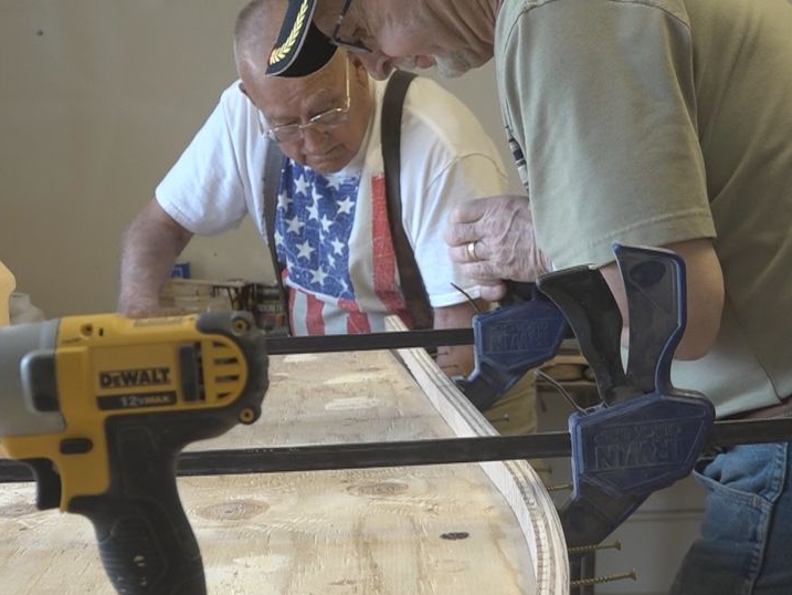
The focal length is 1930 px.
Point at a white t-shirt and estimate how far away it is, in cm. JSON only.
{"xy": [342, 206], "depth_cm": 273.8}
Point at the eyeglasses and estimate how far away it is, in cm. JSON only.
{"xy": [314, 121], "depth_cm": 261.1}
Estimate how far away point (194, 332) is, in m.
1.397
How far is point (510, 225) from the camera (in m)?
2.045
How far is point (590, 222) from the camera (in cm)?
166.8
